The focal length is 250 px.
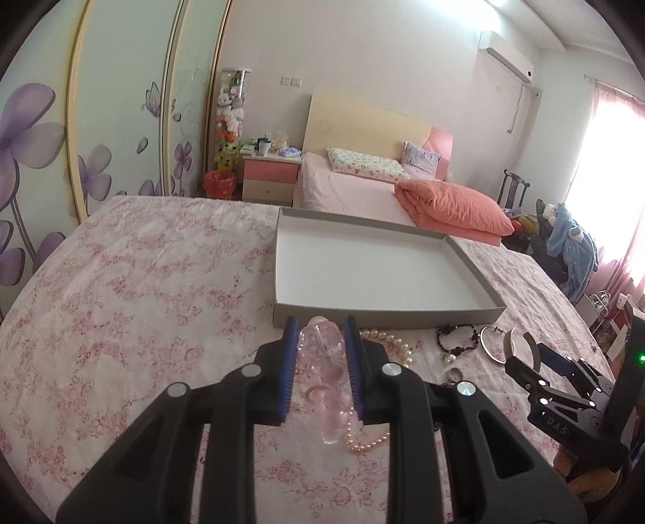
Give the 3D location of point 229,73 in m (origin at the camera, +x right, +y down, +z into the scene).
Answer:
(-0.735, -1.522, 1.460)

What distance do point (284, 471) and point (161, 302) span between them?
20.4 cm

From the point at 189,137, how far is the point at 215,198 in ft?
1.76

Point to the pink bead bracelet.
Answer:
(323,363)

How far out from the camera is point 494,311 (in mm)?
280

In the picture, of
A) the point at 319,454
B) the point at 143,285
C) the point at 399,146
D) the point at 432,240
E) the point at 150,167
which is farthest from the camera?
the point at 399,146

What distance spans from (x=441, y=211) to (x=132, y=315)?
1.31 metres

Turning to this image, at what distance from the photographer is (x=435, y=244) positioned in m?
0.45

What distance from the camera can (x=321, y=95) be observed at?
1.76 meters

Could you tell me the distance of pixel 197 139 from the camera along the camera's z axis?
1.66 metres

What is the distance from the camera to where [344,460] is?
5.69 inches

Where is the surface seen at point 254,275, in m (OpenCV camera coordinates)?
(-0.080, 0.015, 0.293)

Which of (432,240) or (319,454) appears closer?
(319,454)

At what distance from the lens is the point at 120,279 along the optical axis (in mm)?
231

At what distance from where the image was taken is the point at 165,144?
1.12 meters

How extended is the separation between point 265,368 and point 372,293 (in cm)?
24.3

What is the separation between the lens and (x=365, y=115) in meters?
1.89

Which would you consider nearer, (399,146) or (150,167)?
(150,167)
